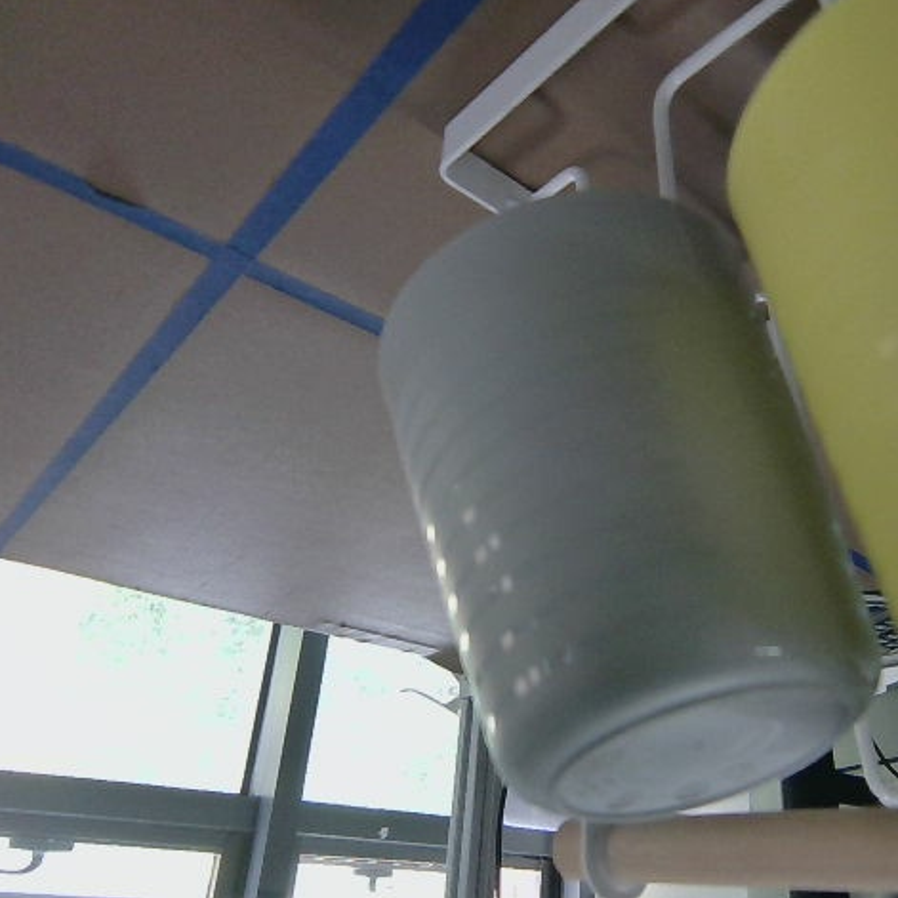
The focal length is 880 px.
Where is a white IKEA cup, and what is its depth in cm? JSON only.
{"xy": [637, 555], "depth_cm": 11.3}
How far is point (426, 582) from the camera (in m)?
0.568
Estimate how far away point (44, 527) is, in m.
0.505
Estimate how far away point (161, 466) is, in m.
0.425
